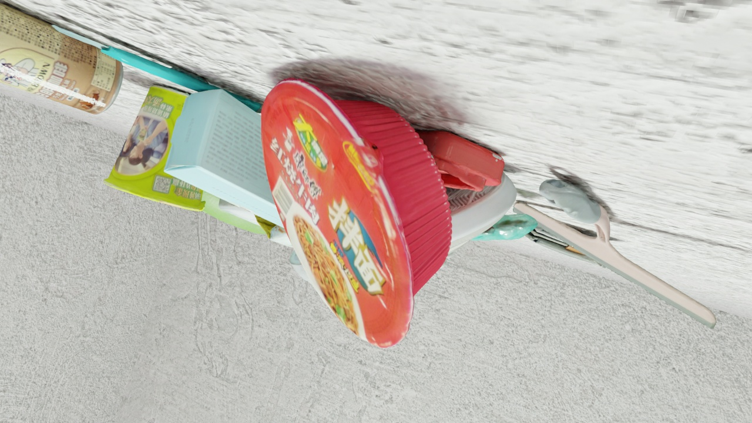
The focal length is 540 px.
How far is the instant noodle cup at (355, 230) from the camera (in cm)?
38.3
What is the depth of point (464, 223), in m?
0.48
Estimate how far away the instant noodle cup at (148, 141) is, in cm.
62.2
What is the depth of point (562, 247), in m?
0.78
